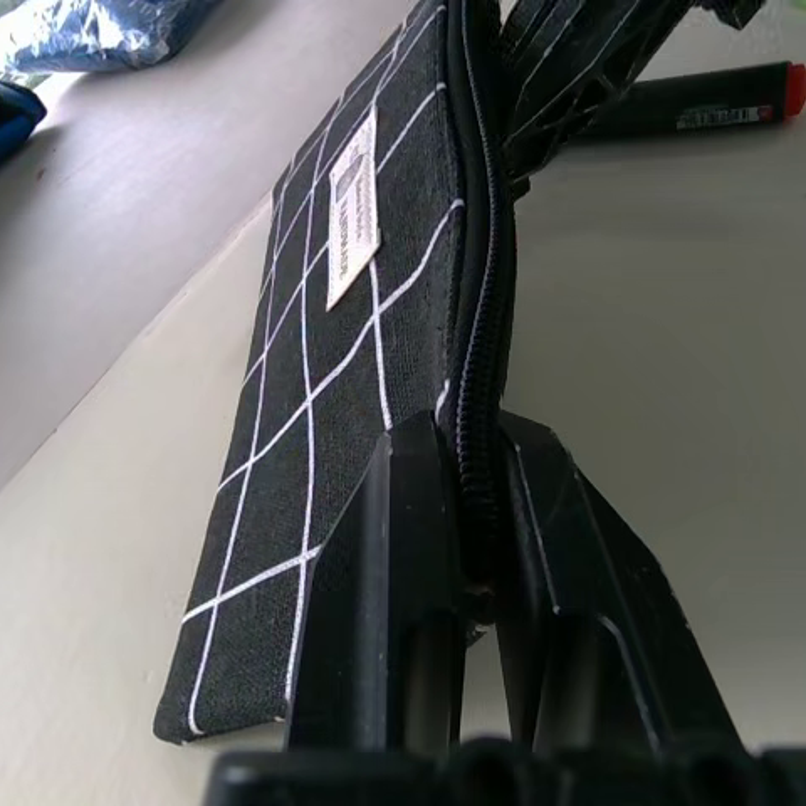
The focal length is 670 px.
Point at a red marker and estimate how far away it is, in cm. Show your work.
Location: (674, 118)
Edges: (687, 77), (694, 132)
Size in the image = √((694 - 687)² + (132 - 77)²) = 55 px
Physical size ≈ 1.7 cm
Depth = focal length · physical size / size in the image = 670 · 1.7 / 55 = 20.7 cm
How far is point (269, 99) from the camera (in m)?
0.339
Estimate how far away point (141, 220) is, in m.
0.301
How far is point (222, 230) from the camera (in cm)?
27.3
